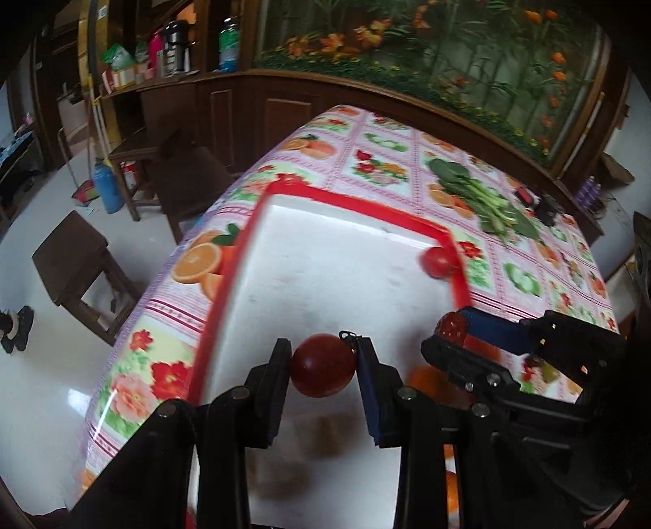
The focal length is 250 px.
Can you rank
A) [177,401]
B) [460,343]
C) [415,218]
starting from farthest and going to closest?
[415,218] → [460,343] → [177,401]

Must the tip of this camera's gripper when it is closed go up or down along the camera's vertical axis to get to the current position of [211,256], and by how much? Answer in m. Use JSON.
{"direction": "up", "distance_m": 0.055}

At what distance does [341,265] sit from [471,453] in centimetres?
18.5

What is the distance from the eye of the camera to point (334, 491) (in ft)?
0.390

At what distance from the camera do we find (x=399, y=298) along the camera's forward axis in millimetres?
214

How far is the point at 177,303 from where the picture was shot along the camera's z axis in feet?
0.558

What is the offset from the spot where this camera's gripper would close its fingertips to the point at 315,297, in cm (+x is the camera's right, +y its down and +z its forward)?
(-0.5, -2.1, 6.8)

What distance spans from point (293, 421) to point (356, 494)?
69mm

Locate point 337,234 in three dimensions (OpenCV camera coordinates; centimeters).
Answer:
(1.5, -4.5, 24.2)

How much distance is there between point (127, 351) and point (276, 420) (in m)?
0.147

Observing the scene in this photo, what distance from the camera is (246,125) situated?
3.667 feet

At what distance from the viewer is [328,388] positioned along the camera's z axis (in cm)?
10.6

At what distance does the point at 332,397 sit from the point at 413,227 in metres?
0.187

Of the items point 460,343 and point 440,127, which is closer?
point 460,343

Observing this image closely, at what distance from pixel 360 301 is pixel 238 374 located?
11.2cm

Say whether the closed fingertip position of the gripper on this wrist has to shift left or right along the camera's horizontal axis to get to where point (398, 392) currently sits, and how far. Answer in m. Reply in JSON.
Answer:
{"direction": "right", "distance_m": 0.026}

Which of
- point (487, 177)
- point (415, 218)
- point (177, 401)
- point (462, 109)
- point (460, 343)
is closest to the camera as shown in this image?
point (177, 401)

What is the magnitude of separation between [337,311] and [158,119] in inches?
58.62

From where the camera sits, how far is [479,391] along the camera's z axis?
89mm

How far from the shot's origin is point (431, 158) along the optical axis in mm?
414

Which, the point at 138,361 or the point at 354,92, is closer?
the point at 138,361

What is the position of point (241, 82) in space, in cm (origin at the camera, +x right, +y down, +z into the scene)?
(-40.3, -98.2, 90.2)

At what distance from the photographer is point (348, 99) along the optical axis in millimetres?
931

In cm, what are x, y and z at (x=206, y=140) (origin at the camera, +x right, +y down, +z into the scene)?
(-63.0, -75.8, 110.1)

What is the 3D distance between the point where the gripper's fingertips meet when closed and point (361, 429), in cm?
7.3

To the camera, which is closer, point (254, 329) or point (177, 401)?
point (177, 401)

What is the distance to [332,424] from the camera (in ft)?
0.479
